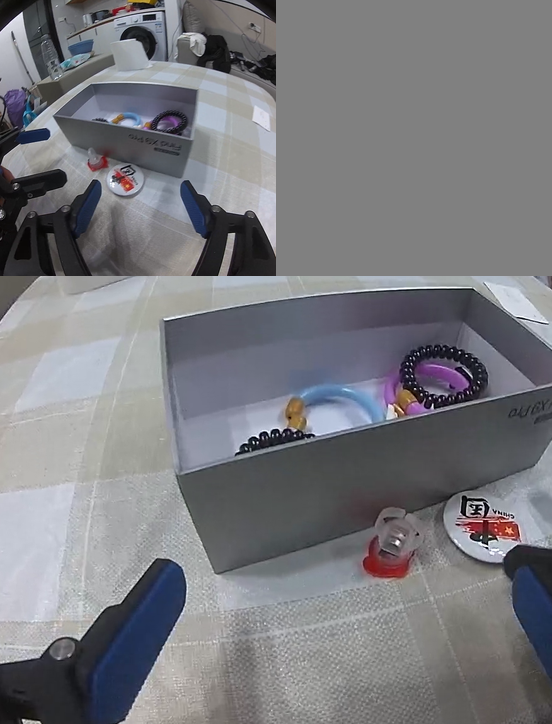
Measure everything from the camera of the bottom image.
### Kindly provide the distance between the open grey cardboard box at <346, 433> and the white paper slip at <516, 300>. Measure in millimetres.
363 millimetres

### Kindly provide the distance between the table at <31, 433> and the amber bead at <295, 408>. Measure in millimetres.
169 millimetres

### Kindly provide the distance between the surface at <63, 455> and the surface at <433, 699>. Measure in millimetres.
217 millimetres

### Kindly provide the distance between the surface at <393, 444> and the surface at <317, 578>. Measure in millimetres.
63 millimetres

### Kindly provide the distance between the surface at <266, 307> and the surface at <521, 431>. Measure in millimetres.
133 millimetres

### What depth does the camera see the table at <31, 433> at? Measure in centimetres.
21.1 centimetres

